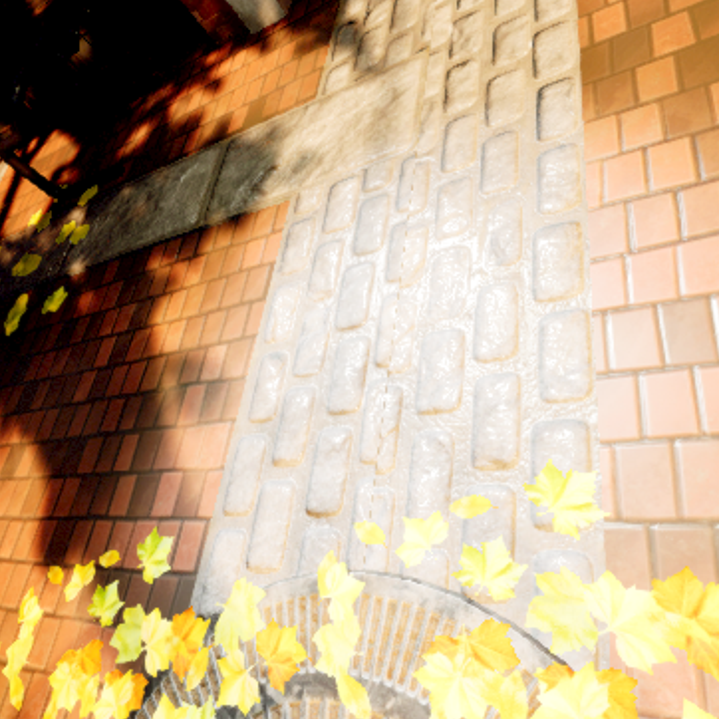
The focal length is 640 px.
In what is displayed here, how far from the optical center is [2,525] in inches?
114

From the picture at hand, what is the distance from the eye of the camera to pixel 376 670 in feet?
5.49

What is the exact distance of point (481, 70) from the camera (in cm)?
265

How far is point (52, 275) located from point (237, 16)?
215 cm

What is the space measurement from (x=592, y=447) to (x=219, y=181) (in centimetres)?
246

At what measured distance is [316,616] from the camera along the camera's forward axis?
183 centimetres

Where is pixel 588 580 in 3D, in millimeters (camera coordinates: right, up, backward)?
(522, -508, -1541)

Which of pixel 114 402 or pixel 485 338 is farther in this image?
pixel 114 402

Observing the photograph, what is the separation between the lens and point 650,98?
7.08 ft

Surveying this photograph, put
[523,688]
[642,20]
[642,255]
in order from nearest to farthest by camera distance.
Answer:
1. [523,688]
2. [642,255]
3. [642,20]

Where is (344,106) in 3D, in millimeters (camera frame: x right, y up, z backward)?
(-83, 1242, -3067)

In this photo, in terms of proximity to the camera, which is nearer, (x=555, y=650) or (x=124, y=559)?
(x=555, y=650)

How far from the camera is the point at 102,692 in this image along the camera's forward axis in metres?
2.08

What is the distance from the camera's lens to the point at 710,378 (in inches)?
64.7

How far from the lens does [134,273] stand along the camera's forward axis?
342cm

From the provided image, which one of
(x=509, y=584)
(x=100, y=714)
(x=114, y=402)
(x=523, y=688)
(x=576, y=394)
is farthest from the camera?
(x=114, y=402)

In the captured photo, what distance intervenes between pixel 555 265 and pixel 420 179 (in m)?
0.76

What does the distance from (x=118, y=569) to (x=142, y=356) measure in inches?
39.9

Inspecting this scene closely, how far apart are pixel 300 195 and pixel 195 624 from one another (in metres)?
1.84

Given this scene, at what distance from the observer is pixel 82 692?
6.97ft

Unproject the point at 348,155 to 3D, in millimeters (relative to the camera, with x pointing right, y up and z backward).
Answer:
(-59, 925, -2849)

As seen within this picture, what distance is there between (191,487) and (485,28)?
7.53ft

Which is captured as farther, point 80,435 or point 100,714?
point 80,435
